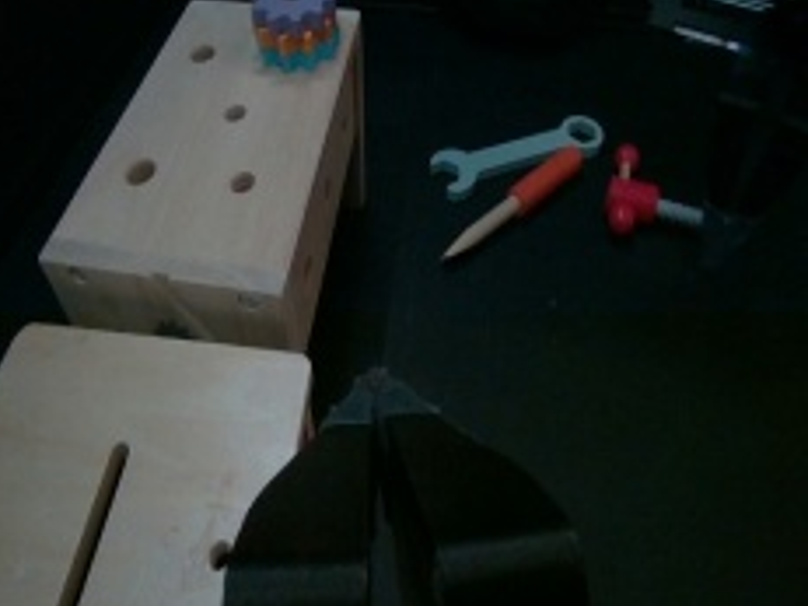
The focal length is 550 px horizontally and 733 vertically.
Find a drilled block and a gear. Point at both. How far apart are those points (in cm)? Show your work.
Drilled block: pixel (211, 162), depth ~ 23.7 cm
Gear: pixel (292, 5), depth ~ 25.2 cm
Difference in the image plane ~ 6.7 cm
Depth difference = 25.2 - 23.7 = 1.5 cm
Total distance = sqrt(difference in the image plane**2 + depth difference**2) = sqrt(6.7**2 + 1.5**2) = 6.9 cm
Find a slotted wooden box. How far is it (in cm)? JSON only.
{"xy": [89, 478], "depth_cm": 18.6}
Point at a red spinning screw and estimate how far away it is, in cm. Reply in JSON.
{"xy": [634, 197], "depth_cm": 32.9}
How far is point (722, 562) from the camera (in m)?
0.235
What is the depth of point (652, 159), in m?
0.363
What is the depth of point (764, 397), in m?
0.273
